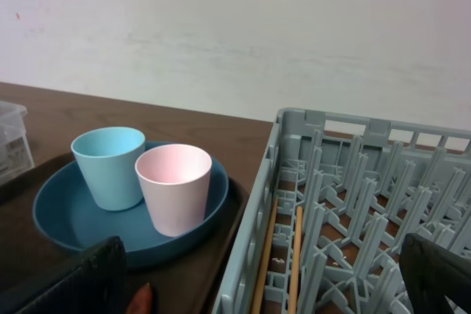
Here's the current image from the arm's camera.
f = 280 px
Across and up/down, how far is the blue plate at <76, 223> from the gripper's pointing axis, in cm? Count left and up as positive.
[+20.1, -12.7]

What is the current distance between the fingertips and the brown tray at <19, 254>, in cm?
30.9

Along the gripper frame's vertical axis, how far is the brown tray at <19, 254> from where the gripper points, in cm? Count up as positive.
-13.6

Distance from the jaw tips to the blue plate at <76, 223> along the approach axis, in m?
0.179

